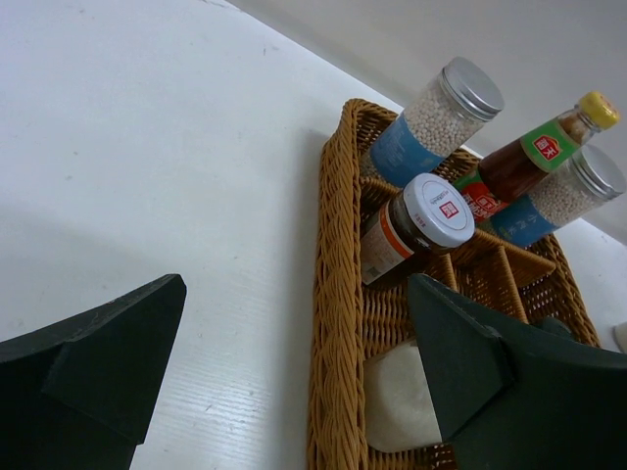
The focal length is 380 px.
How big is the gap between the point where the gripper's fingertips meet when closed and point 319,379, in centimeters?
13.3

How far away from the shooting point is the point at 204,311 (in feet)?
0.860

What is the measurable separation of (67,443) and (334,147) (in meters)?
0.336

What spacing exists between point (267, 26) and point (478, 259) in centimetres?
40.5

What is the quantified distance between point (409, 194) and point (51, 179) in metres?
0.251

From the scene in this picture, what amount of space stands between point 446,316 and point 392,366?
150 mm

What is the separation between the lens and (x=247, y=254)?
304mm

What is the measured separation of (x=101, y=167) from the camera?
0.926 feet

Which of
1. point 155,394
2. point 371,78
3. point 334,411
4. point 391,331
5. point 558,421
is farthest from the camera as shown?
point 371,78

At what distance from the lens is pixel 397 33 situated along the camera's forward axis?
1.744ft

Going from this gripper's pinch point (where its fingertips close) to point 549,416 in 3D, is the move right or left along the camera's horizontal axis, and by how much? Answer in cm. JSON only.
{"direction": "right", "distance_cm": 4.4}

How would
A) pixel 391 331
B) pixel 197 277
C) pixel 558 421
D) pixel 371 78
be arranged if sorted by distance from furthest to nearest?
pixel 371 78
pixel 391 331
pixel 197 277
pixel 558 421

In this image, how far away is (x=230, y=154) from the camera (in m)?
0.353

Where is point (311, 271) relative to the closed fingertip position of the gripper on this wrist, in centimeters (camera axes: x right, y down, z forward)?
(0.9, 1.0, 17.6)

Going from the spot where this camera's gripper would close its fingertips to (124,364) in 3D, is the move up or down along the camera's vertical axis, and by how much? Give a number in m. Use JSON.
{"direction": "down", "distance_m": 0.017}

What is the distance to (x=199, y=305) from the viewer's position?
26.3 cm

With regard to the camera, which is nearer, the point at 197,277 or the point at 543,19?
the point at 197,277

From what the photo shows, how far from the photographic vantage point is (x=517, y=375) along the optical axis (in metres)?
0.071

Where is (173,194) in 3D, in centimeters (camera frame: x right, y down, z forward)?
(-10.4, -3.6, 30.0)

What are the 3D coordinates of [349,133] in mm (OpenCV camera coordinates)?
(39, -98, 351)

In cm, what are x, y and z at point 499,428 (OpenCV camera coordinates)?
(4.0, 3.9, 7.8)

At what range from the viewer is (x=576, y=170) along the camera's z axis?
34.5 cm

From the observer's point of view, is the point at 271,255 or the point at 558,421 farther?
the point at 271,255

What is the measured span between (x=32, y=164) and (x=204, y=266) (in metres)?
0.135

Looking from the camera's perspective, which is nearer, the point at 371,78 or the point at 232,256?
the point at 232,256

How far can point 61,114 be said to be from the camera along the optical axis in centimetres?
29.0

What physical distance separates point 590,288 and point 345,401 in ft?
1.766
